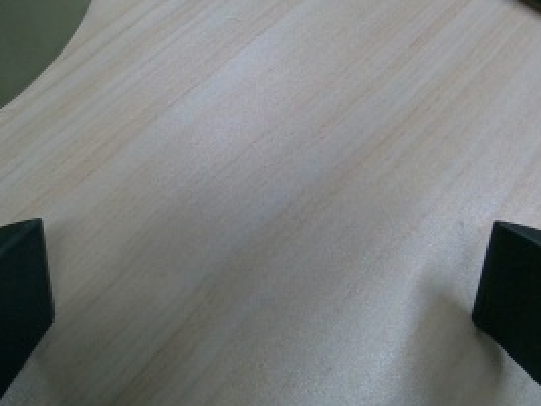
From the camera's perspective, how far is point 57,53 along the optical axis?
0.414ft

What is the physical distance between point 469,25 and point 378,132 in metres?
0.055

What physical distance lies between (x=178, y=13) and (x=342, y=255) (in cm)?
9.3

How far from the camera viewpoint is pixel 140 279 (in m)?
0.099

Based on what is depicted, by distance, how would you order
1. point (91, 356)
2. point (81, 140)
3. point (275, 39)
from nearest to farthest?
point (91, 356), point (81, 140), point (275, 39)

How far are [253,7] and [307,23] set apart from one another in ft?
0.061

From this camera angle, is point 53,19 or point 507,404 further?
point 53,19

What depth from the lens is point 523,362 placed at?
81mm

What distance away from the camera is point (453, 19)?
0.482 ft

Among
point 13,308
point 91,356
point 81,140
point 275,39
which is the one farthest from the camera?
point 275,39

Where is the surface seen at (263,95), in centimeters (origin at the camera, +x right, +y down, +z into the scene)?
(-0.2, -3.1, 12.6)

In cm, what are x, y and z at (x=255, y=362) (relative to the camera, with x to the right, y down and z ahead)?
(-0.3, 3.4, 9.4)

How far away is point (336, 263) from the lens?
4.16 inches

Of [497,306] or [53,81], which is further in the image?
[53,81]

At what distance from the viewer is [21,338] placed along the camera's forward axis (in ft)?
0.231

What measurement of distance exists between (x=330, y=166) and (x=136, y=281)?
0.188 feet

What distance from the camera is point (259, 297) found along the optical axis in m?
0.100

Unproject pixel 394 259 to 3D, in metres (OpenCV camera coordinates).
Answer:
(0.029, 0.013, 0.108)

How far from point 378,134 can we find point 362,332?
5.4cm

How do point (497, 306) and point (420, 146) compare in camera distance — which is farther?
point (420, 146)

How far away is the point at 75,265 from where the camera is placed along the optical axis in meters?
0.099

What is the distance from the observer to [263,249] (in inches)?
4.15

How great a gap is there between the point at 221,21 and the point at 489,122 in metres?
0.085
